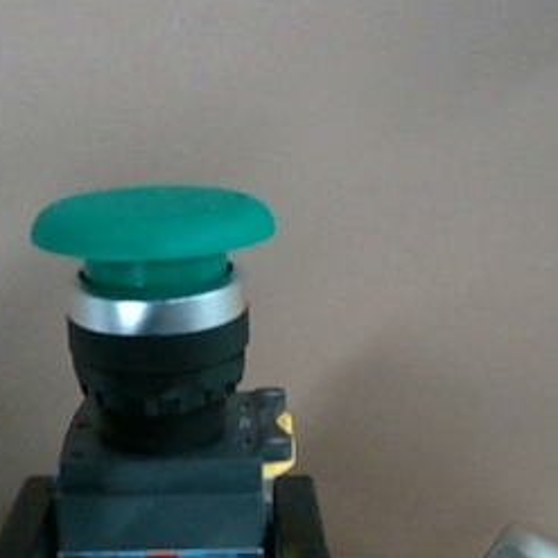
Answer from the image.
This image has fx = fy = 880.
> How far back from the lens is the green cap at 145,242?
0.129 meters
